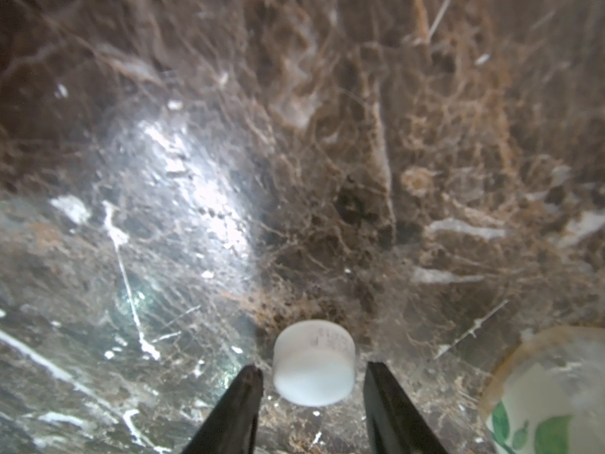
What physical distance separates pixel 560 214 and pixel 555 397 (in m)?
0.054

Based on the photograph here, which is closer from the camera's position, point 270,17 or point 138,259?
point 270,17

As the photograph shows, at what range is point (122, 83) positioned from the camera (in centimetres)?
6.3

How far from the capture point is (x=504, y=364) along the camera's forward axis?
10.1 cm

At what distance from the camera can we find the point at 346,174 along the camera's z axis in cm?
7.0

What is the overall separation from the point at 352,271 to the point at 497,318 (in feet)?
0.187

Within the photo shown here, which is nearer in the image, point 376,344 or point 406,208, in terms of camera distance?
point 406,208

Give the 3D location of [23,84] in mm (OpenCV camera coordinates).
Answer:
(-64, -31, 64)

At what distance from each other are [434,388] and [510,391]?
0.091 ft

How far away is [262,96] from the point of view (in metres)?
0.062

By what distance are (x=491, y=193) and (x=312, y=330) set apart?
0.067m

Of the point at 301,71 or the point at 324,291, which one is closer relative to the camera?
the point at 301,71

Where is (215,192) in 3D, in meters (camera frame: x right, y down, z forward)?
(-0.024, -0.009, 0.074)

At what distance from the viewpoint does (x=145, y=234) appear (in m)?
0.081

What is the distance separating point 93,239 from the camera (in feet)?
0.271

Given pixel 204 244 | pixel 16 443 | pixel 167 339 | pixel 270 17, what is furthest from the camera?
pixel 16 443

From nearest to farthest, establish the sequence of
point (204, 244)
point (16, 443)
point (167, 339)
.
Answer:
point (204, 244)
point (167, 339)
point (16, 443)

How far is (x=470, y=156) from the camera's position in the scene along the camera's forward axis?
66 mm

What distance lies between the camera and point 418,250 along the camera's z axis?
0.261ft

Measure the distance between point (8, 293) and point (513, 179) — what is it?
163mm

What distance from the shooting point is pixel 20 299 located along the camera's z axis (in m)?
0.095

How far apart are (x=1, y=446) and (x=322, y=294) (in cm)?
19.3

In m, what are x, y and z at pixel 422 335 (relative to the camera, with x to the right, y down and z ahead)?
(0.045, 0.038, 0.096)
